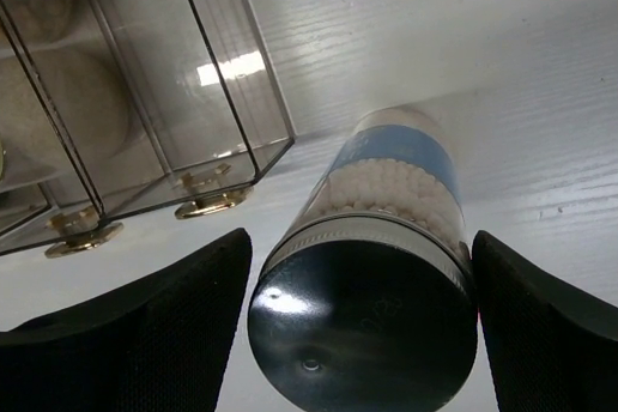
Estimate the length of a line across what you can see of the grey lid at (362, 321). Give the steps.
Real size ~ 5.6 cm
Endpoints: (256, 286), (473, 358)
Size in pixels = sqrt((473 - 256)**2 + (358 - 286)**2) = 229 px
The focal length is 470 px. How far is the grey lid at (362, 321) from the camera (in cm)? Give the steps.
Depth = focal length * real size / size in pixels = 470 * 5.6 / 229 = 11.5 cm
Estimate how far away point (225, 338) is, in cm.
12.8
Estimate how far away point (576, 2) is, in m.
0.219
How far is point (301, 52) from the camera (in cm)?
23.9
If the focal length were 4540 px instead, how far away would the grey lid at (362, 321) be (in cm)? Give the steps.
Depth = focal length * real size / size in pixels = 4540 * 5.6 / 229 = 111.0 cm
